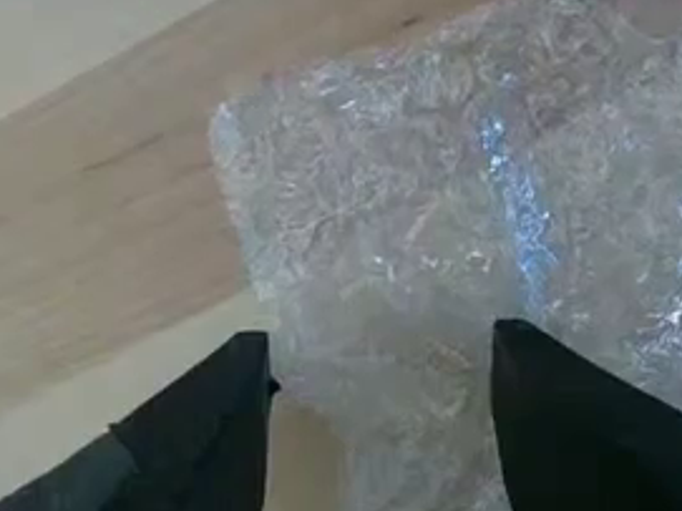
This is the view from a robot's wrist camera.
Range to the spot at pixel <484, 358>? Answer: roughly 116mm
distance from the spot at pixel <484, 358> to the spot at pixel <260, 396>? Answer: roughly 38mm
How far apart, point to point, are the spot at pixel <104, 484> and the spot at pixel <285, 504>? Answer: roughly 53mm
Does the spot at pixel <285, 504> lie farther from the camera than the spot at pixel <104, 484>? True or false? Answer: true
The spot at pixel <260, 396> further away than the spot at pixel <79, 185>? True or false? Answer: false
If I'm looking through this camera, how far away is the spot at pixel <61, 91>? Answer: roughly 121mm
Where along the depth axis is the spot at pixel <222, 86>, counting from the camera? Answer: roughly 119mm
